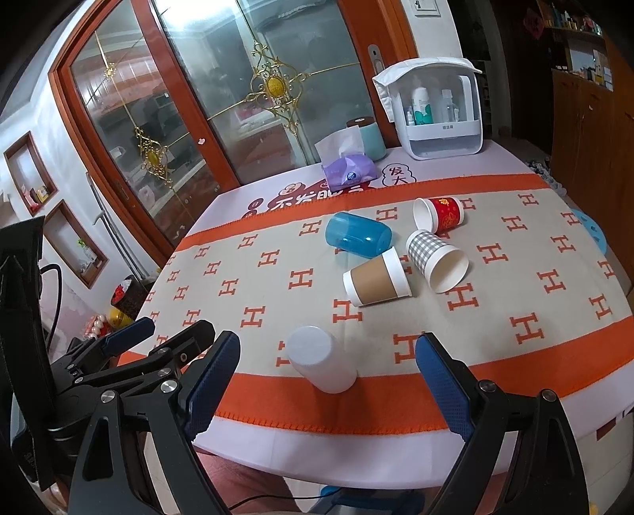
Would the white cup located at (321, 365) be farther from the viewpoint than the surface at (401, 198)?
No

How far do you reckon the surface at (406, 261) is from the white cup located at (321, 365)?
About 9.9 inches

The surface at (507, 153) and the surface at (373, 306): which one is nearer to the camera?
The surface at (373, 306)

If you stretched a string from the surface at (507, 153) straight to the surface at (126, 295), how long would it be?
About 80.9 inches

